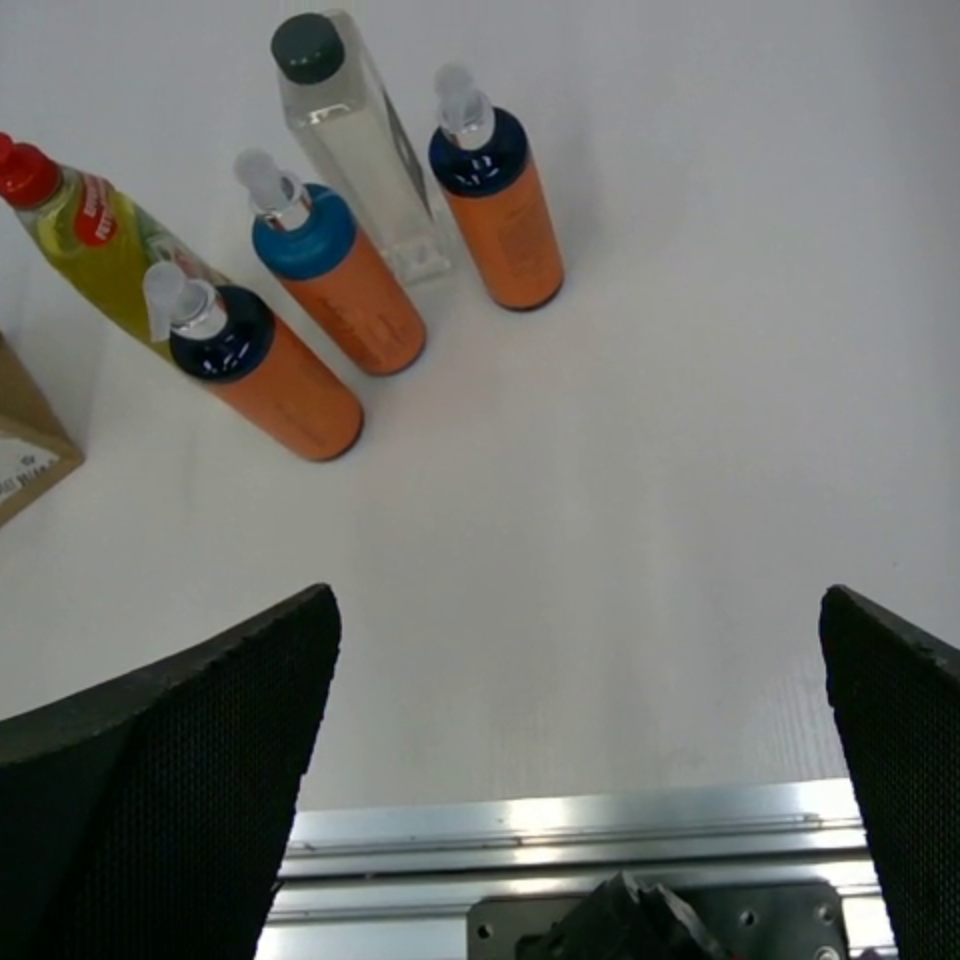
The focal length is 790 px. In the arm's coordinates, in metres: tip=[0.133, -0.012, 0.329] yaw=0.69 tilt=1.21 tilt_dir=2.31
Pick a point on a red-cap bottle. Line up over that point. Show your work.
Red-cap bottle: pixel (23, 175)
Going straight down, the gripper lands at: (649, 704)
Gap right in the picture ~ -0.287 m
Gap up in the picture ~ 0.235 m
Picture right, in the arm's axes = (cos(yaw), sin(yaw)) = (cos(0.69), sin(0.69)) = (0.771, 0.637)
Picture up, in the arm's axes = (-sin(yaw), cos(yaw)) = (-0.637, 0.771)
Move = gap right * picture right + gap up * picture up = -0.287 * (0.771, 0.637) + 0.235 * (-0.637, 0.771) = (-0.371, -0.002) m
New position = tip + move = (0.133, -0.012) + (-0.371, -0.002) = (-0.238, -0.014) m
Distance to move = sqrt((-0.371)**2 + (-0.002)**2) = 0.371 m
Already lined up (within 0.02 m)? 0.371 >= 0.02, so no
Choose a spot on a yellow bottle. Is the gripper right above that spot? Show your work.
Yellow bottle: pixel (95, 235)
Going straight down, the gripper lands at: (649, 704)
Gap right in the picture ~ -0.277 m
Gap up in the picture ~ 0.227 m
Picture right, in the arm's axes = (cos(yaw), sin(yaw)) = (cos(0.69), sin(0.69)) = (0.771, 0.637)
Picture up, in the arm's axes = (-sin(yaw), cos(yaw)) = (-0.637, 0.771)
Move = gap right * picture right + gap up * picture up = -0.277 * (0.771, 0.637) + 0.227 * (-0.637, 0.771) = (-0.358, -0.001) m
New position = tip + move = (0.133, -0.012) + (-0.358, -0.001) = (-0.225, -0.013) m
Distance to move = sqrt((-0.358)**2 + (-0.001)**2) = 0.358 m
Lined up (within 0.02 m)? 0.358 >= 0.02, so no
